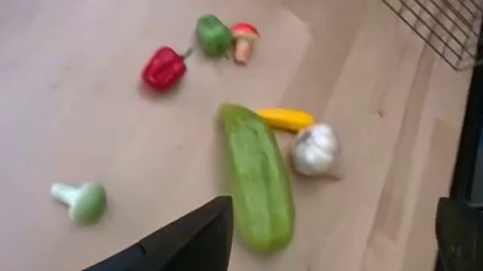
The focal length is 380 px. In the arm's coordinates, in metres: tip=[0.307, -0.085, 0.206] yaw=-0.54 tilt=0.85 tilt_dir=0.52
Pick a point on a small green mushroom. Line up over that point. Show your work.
Small green mushroom: pixel (84, 197)
Spot straight below the gripper: (168, 267)
Error right in the picture ≈ -0.065 m
Error up in the picture ≈ 0.043 m
Picture right, in the arm's axes = (cos(yaw), sin(yaw)) = (cos(-0.54), sin(-0.54)) = (0.858, -0.514)
Picture up, in the arm's axes = (-sin(yaw), cos(yaw)) = (0.514, 0.858)
Move = error right * picture right + error up * picture up = -0.065 * (0.858, -0.514) + 0.043 * (0.514, 0.858) = (-0.034, 0.070) m
Goal = tip + move = (0.307, -0.085) + (-0.034, 0.070) = (0.273, -0.015) m
Length of the move = sqrt((-0.034)^2 + 0.070^2) = 0.078 m
Lined up before the move (within 0.02 m)? 0.078 >= 0.02, so no
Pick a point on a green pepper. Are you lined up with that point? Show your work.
Green pepper: pixel (212, 32)
Spot straight below the gripper: (168, 267)
Error right in the picture ≈ 0.008 m
Error up in the picture ≈ 0.198 m
Picture right, in the arm's axes = (cos(yaw), sin(yaw)) = (cos(-0.54), sin(-0.54)) = (0.858, -0.514)
Picture up, in the arm's axes = (-sin(yaw), cos(yaw)) = (0.514, 0.858)
Move = error right * picture right + error up * picture up = 0.008 * (0.858, -0.514) + 0.198 * (0.514, 0.858) = (0.109, 0.166) m
Goal = tip + move = (0.307, -0.085) + (0.109, 0.166) = (0.416, 0.081) m
Length of the move = sqrt(0.109^2 + 0.166^2) = 0.199 m
Lined up (within 0.02 m)? 0.199 >= 0.02, so no
